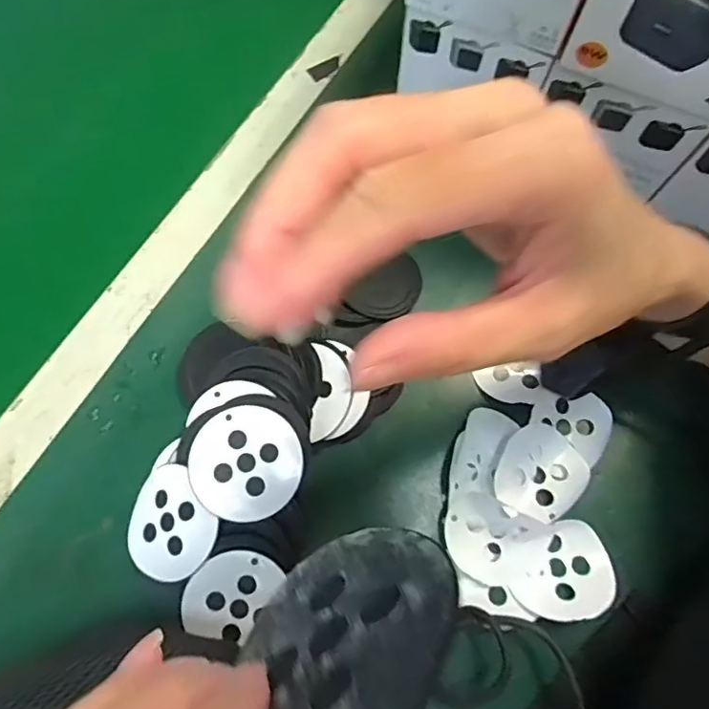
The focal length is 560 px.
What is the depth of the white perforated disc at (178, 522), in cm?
31.7
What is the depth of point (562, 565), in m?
0.310
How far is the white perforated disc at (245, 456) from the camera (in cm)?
31.4
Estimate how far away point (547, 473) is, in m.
0.331
